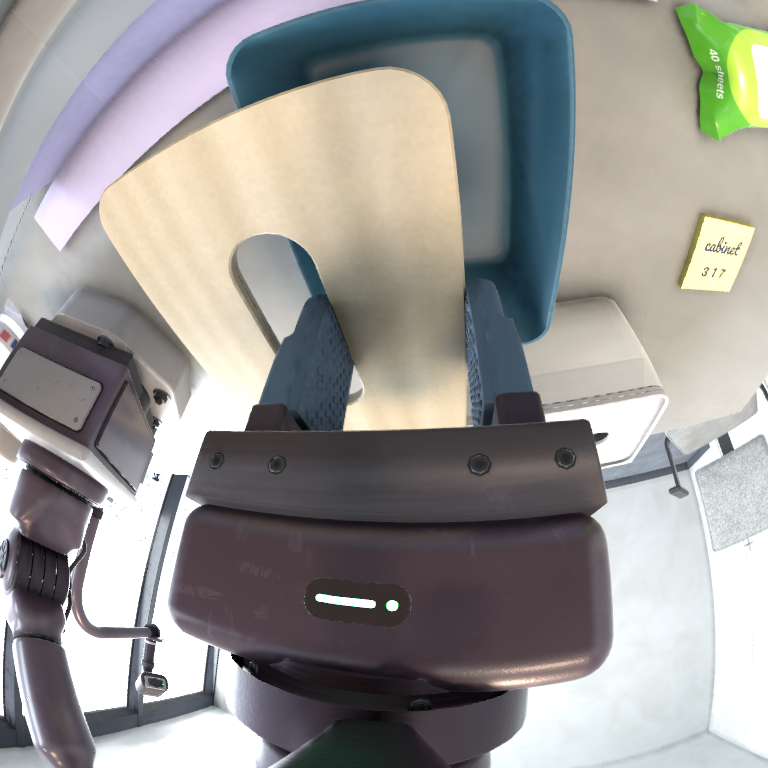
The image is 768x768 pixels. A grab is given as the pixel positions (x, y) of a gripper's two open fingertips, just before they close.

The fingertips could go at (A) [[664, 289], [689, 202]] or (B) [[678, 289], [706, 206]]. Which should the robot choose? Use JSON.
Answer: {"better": "B", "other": "misses"}

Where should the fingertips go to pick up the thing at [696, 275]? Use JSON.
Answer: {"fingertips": [[704, 291], [725, 210]]}

